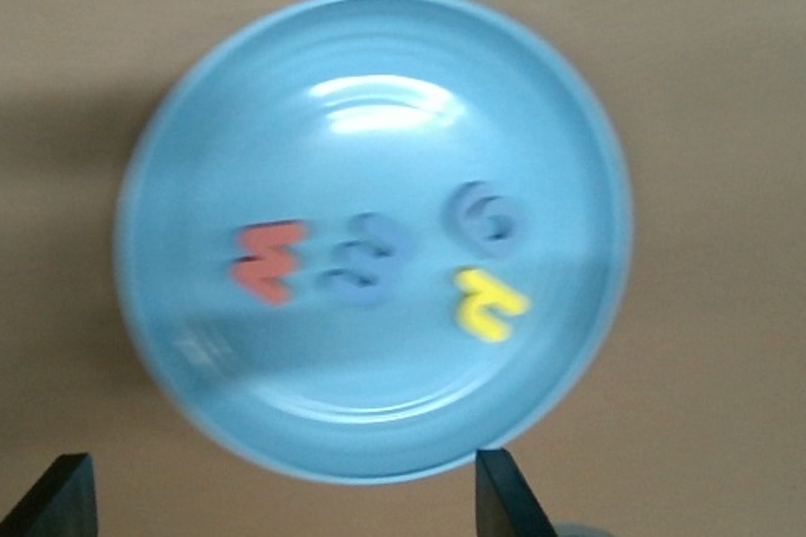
<question>Determine the lateral and vertical displacement of the end effector required to align it with the blue plate located at <376, 204> in the tool frame. No need to be exact.</question>
<answer>3 cm right / 6 cm up</answer>
<question>What's the distance to the blue plate located at <376, 204> from the camera position? No need to be exact.</question>
<answer>26 cm</answer>
